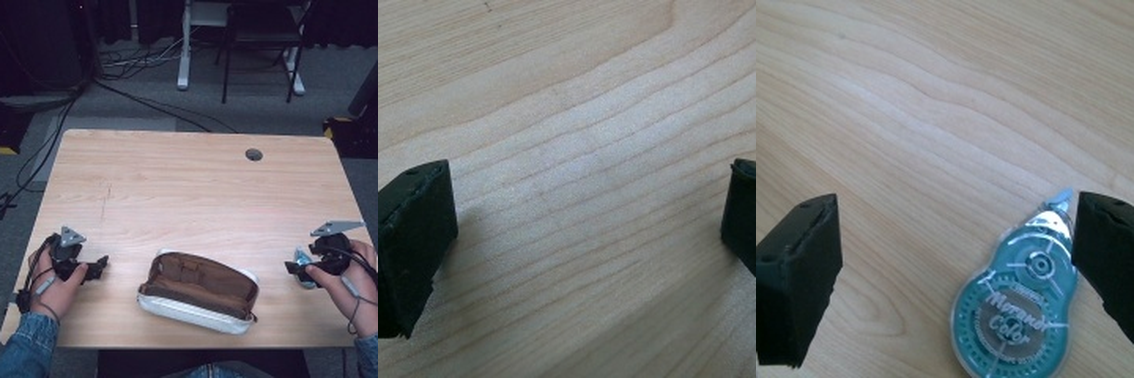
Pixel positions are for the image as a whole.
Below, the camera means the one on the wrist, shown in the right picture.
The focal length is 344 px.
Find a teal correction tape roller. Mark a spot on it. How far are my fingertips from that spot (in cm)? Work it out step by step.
Where the fingertips would meet: at (954, 208), depth ≈ 11.2 cm
Teal correction tape roller: at (1019, 311), depth ≈ 14.2 cm
Ahead = object depth - fingertip depth = 14.2 - 11.2 = 3.0 cm
Right of the fingertips ≈ 3.0 cm
Down from the fingertips ≈ 4.4 cm
Distance = √(ahead² + right² + down²) = √(3.0² + 3.0² + 4.4²) = 6.1 cm
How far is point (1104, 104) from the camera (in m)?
0.190
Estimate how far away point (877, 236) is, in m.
0.168
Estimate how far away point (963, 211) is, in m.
0.172
